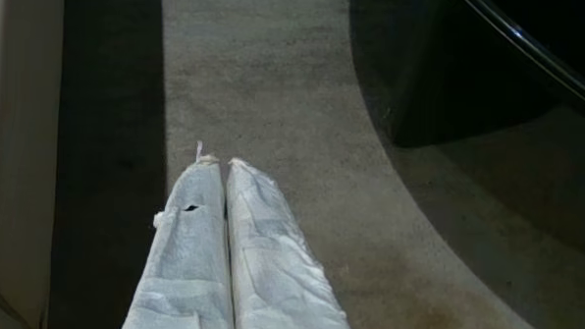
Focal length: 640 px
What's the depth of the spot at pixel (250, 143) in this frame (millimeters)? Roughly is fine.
861
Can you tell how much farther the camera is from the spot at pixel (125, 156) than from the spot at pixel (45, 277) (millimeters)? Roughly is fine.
293
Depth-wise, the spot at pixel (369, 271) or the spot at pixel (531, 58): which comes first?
spot at pixel (531, 58)
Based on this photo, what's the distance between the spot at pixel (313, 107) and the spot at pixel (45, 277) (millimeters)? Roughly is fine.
481
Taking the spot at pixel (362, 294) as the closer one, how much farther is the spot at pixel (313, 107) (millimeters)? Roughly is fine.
123
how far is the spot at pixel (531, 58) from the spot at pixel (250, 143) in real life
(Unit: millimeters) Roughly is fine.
491
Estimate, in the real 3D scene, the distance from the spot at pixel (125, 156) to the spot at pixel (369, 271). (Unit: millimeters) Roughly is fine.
346
